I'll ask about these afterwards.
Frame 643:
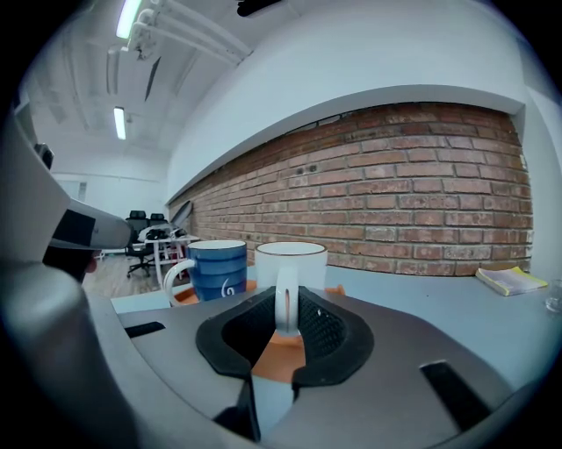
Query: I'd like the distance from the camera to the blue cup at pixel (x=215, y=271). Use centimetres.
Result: 12.9 centimeters
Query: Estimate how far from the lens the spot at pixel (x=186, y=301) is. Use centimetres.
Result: 15.4 centimeters
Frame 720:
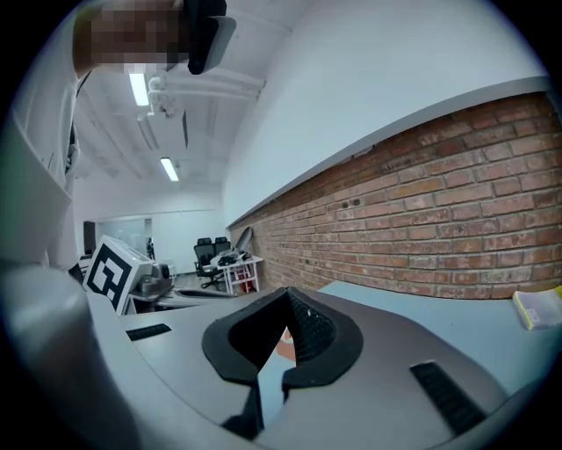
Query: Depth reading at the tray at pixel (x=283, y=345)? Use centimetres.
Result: 27.8 centimeters
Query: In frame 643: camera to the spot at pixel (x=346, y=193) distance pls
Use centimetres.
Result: 49.8 centimeters
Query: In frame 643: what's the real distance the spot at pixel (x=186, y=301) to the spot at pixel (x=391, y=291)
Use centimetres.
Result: 46.2 centimeters
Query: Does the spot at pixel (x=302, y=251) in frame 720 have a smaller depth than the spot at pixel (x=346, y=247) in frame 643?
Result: No
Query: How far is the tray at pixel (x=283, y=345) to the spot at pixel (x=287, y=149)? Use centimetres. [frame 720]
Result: 100.9 centimeters
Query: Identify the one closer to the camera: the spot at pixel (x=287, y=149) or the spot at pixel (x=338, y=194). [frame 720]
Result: The spot at pixel (x=338, y=194)
